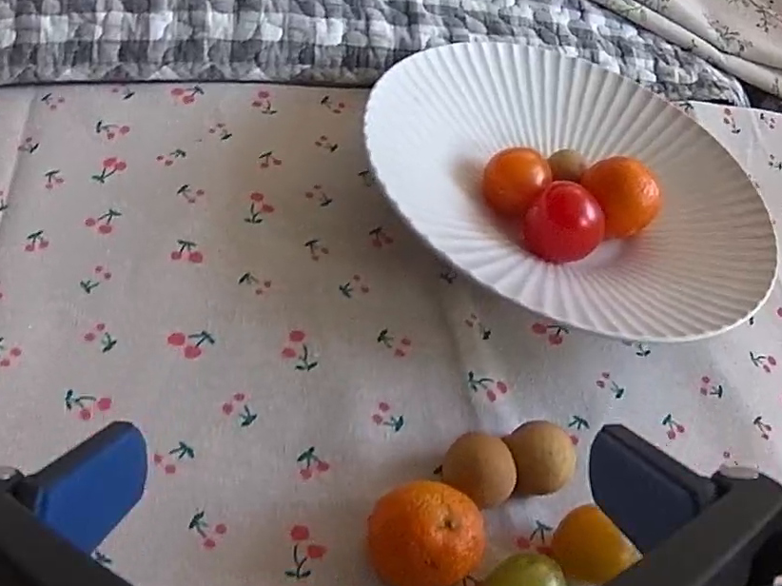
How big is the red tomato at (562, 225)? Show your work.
Physical size ~ 3.8 cm
Edge pixels: (536, 255), (591, 194)
Size in pixels = sqrt((591 - 536)**2 + (255 - 194)**2) = 82 px
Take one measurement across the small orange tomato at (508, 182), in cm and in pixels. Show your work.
Physical size ~ 3.6 cm
Edge pixels: (490, 206), (535, 151)
Size in pixels = sqrt((535 - 490)**2 + (206 - 151)**2) = 71 px
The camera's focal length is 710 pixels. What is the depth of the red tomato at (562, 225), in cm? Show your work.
Depth = focal length * physical size / size in pixels = 710 * 3.8 / 82 = 32.9 cm
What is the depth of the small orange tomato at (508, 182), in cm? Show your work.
Depth = focal length * physical size / size in pixels = 710 * 3.6 / 71 = 36.0 cm
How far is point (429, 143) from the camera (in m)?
0.348
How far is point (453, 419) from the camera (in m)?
0.268
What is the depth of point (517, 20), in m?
0.429
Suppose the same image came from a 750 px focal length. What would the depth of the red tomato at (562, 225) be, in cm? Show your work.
Depth = focal length * physical size / size in pixels = 750 * 3.8 / 82 = 34.8 cm
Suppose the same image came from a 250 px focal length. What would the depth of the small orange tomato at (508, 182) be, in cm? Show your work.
Depth = focal length * physical size / size in pixels = 250 * 3.6 / 71 = 12.7 cm
